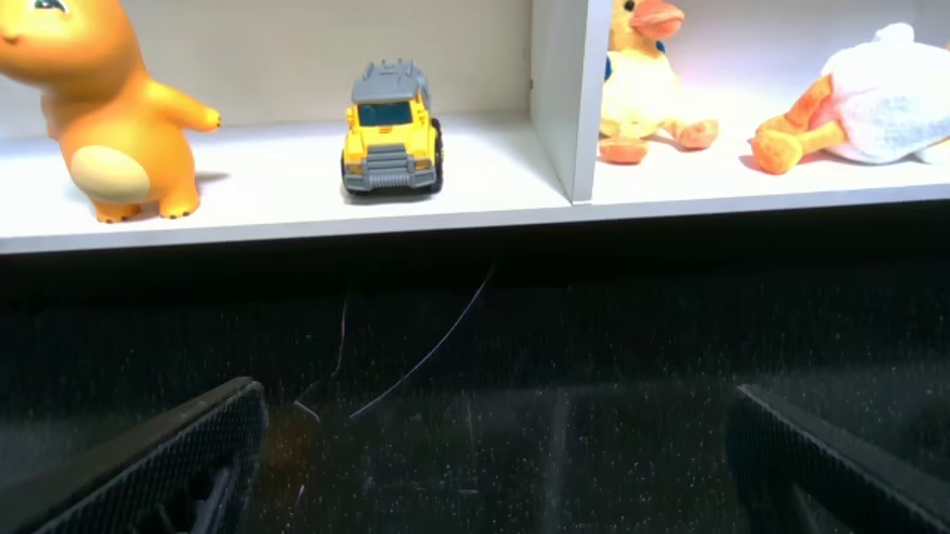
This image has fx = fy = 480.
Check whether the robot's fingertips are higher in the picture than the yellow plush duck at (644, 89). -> No.
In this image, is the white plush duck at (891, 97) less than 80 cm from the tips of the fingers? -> Yes.
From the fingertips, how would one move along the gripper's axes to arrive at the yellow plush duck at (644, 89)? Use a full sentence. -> Getting the fingertips onto the yellow plush duck at (644, 89) requires moving 11.3 cm to the right, 3.4 cm up and 31.4 cm forward.
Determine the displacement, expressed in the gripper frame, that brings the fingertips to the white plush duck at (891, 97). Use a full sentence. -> The hand-frame displacement from the fingertips to the white plush duck at (891, 97) is 24.4 cm to the right, 3.8 cm up and 25.3 cm forward.
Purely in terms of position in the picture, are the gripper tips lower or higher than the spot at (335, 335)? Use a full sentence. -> In the picture, the gripper tips appear lower than the spot at (335, 335).
